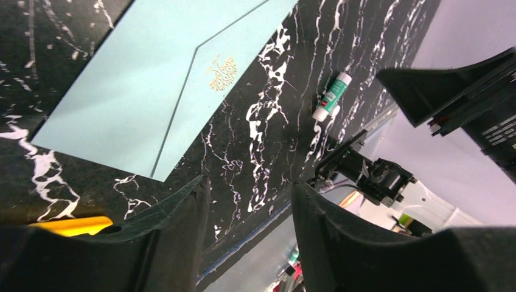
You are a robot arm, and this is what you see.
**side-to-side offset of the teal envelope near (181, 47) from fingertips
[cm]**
4.9 cm left.

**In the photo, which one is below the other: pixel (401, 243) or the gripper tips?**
Pixel (401, 243).

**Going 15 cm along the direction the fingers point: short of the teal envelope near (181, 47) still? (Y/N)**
N.

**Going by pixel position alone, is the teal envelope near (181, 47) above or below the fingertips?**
Above.

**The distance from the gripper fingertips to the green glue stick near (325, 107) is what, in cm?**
26.8 cm.

